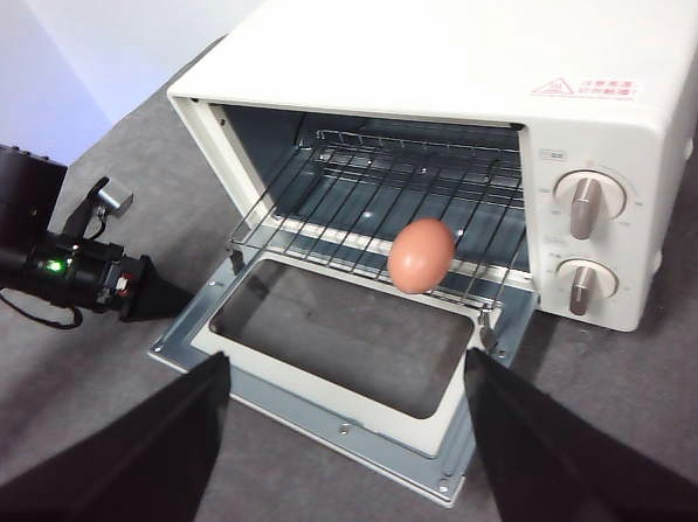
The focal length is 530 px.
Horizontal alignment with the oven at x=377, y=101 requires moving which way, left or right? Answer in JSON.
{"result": "right"}
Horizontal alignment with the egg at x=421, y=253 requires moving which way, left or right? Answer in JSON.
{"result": "right"}
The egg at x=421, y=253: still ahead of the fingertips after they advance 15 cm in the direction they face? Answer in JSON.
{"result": true}
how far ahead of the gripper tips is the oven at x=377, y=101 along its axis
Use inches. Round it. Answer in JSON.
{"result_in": 9}
